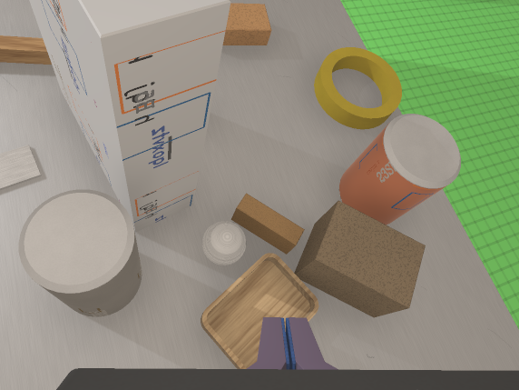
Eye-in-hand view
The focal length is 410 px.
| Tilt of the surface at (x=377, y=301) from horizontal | 90° |
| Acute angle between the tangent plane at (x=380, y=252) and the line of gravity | 90° |
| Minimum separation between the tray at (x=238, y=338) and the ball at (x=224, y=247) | 1.2 cm |
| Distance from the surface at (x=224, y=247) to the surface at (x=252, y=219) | 4.0 cm |
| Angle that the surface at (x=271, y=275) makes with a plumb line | 90° |
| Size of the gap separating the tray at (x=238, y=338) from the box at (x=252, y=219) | 1.2 cm |
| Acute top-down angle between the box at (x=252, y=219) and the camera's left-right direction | 30° |
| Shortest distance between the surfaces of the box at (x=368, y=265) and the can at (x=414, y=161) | 2.5 cm |
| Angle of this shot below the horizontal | 64° |
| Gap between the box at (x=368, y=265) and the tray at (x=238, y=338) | 0.3 cm |
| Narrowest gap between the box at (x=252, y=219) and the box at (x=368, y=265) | 1.2 cm |
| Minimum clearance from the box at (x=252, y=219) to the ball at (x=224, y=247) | 1.0 cm |
